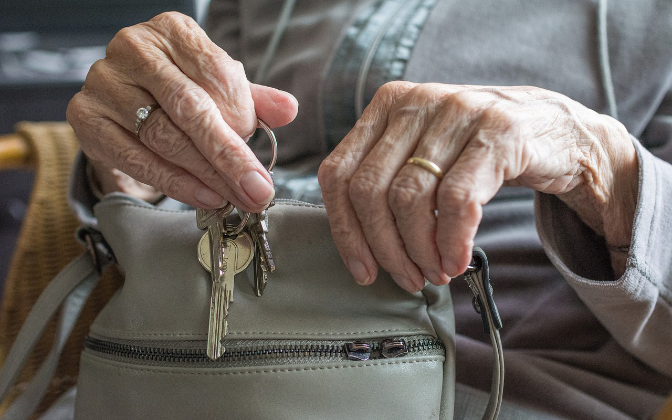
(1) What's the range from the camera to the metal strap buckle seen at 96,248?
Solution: 32.6 centimeters
